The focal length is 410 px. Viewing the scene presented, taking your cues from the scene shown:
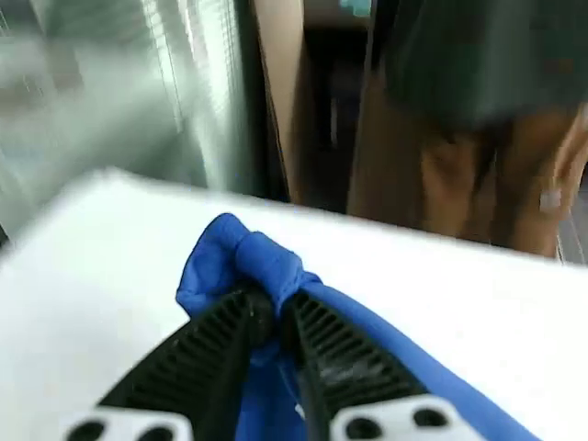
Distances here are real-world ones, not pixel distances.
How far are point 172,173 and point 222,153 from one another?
1.091 ft

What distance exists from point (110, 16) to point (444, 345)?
0.93 metres

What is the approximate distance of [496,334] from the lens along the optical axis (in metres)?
0.47

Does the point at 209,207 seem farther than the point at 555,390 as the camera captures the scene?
Yes

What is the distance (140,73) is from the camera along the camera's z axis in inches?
40.97

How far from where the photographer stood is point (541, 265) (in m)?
0.55

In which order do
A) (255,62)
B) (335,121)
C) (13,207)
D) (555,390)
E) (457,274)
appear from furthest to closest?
(335,121) → (255,62) → (13,207) → (457,274) → (555,390)

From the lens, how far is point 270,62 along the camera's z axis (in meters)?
1.72

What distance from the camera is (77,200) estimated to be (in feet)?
2.09

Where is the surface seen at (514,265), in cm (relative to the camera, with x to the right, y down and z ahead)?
(28.7, 5.8, 54.3)

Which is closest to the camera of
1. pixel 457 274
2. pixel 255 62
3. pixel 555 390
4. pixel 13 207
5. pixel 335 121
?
pixel 555 390

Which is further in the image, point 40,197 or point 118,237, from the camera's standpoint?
point 40,197

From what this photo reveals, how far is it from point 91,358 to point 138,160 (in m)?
0.74

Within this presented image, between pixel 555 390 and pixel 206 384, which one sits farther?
pixel 555 390

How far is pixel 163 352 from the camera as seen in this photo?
0.307 feet

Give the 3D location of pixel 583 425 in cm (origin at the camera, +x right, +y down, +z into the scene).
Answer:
(28.1, 19.8, 39.8)

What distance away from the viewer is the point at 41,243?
56.9 cm

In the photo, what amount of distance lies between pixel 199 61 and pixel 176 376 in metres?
1.34

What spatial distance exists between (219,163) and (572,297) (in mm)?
1246

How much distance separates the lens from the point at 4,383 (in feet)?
1.39

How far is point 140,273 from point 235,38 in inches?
46.70

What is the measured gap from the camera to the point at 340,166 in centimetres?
234.9

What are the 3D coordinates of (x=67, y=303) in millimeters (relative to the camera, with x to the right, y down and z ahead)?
(-269, 98, 496)
